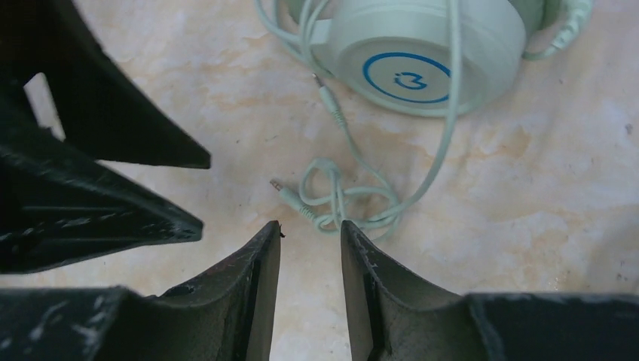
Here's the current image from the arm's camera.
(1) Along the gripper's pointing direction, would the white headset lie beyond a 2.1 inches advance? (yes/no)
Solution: yes
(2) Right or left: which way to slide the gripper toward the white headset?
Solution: right
